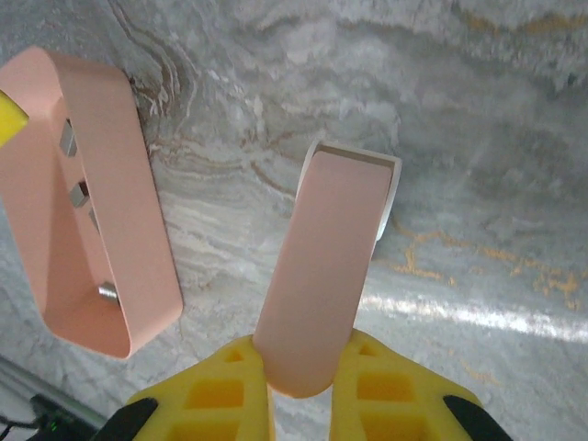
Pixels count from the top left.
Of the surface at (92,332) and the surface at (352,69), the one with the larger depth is the surface at (92,332).
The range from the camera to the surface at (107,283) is 28.9 centimetres.
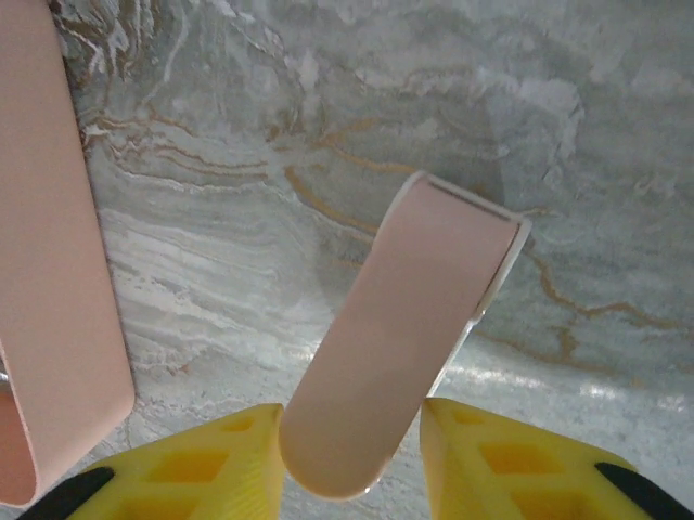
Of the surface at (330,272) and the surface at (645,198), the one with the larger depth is the surface at (330,272).
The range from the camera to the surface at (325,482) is 7.8 centimetres.
